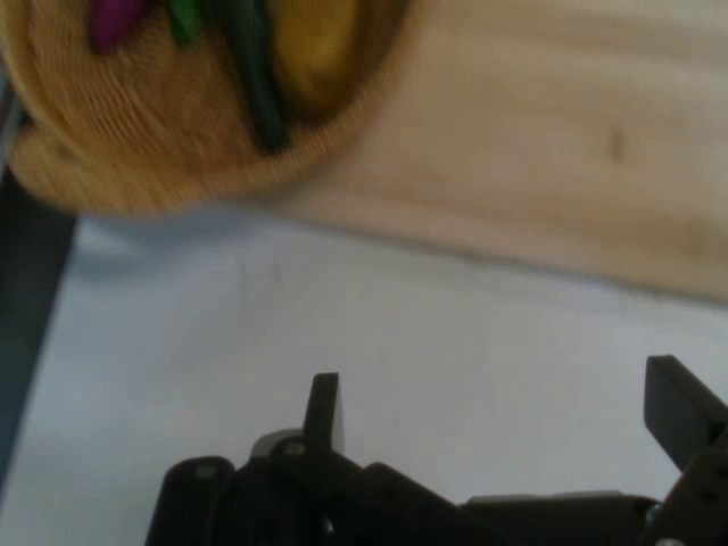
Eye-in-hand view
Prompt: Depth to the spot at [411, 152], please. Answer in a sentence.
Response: The range from the camera to the spot at [411, 152] is 44.9 cm.

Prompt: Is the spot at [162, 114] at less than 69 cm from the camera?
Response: Yes

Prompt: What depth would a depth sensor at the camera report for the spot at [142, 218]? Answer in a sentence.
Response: The distance from the camera to the spot at [142, 218] is 46.8 cm.

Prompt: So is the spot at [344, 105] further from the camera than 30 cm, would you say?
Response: Yes

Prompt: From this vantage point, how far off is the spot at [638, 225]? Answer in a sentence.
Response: The estimated depth of the spot at [638, 225] from the camera is 42.7 cm.

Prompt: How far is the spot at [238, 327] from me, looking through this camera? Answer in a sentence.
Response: The picture puts the spot at [238, 327] at a depth of 44.7 cm.

